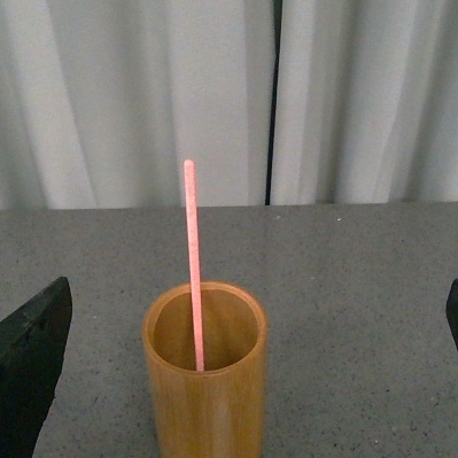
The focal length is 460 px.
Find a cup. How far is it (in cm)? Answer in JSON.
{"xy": [208, 412], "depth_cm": 27.4}
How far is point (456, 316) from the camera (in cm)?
9.7
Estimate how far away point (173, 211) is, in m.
0.646
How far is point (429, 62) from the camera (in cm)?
58.2
